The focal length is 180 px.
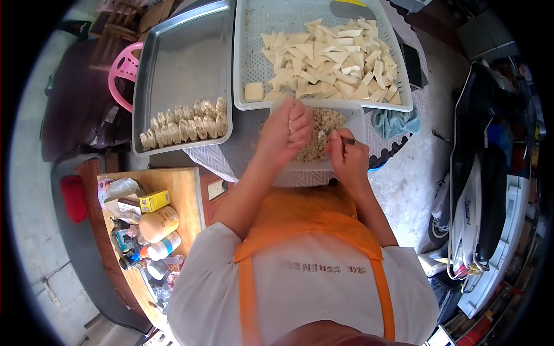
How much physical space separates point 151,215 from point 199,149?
12.03 inches

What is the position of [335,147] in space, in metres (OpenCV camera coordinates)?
(0.098, -0.061, 0.300)

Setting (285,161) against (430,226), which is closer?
(285,161)

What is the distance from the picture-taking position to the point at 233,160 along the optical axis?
0.441m

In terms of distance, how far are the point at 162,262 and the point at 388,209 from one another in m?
1.432

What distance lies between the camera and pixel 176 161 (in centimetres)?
114.3

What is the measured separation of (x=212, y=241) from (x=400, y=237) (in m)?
1.461

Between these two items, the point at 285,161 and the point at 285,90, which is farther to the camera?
the point at 285,90

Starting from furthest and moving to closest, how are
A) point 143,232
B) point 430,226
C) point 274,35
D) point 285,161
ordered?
point 430,226 > point 143,232 > point 274,35 > point 285,161

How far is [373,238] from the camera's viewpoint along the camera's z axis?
0.250 metres

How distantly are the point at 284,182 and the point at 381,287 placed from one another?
328 millimetres

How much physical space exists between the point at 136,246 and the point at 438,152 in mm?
1998

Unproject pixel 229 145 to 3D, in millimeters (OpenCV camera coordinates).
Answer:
(-130, -93, 432)

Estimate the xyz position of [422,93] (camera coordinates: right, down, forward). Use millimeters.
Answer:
(458, -286, 377)

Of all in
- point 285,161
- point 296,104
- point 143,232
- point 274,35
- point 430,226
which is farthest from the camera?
point 430,226

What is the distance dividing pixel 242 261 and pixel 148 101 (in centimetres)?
54.5

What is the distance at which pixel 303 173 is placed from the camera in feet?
1.439

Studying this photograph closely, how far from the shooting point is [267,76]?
15.30 inches

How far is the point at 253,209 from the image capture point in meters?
0.333

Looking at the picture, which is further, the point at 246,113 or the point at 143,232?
the point at 143,232

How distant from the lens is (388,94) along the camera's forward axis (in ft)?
1.211

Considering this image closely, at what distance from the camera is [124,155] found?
1029 millimetres

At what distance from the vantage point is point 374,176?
3.551ft
